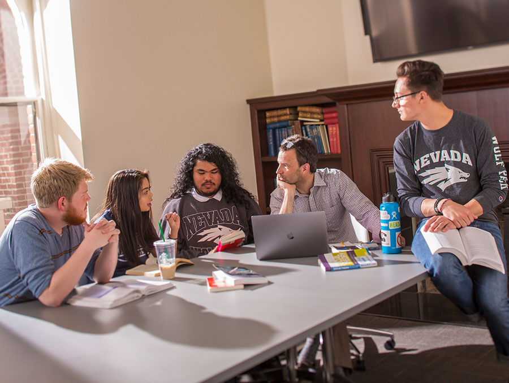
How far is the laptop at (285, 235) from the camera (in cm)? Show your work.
Edge pixels: (253, 238), (327, 233)
Physical size ~ 28.8 cm
Size in the image = sqrt((327 - 253)**2 + (238 - 233)**2) = 74 px
Focal length ~ 520 px
Distance = focal length * physical size / size in the image = 520 * 28.8 / 74 = 202.4 cm
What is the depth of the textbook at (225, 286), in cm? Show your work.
Edge pixels: (207, 284), (243, 285)
Physical size ~ 11.7 cm
Size in the image = sqrt((243 - 207)**2 + (285 - 284)**2) = 36 px
Distance = focal length * physical size / size in the image = 520 * 11.7 / 36 = 169.0 cm
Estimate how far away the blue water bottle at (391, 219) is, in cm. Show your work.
Edge pixels: (389, 193), (393, 254)
Physical size ~ 23.3 cm
Size in the image = sqrt((393 - 389)**2 + (254 - 193)**2) = 61 px
Distance = focal length * physical size / size in the image = 520 * 23.3 / 61 = 198.6 cm
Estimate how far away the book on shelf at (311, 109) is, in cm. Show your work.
Edge pixels: (296, 108), (322, 110)
Physical size ~ 21.6 cm
Size in the image = sqrt((322 - 296)**2 + (110 - 108)**2) = 26 px
Distance = focal length * physical size / size in the image = 520 * 21.6 / 26 = 432.0 cm
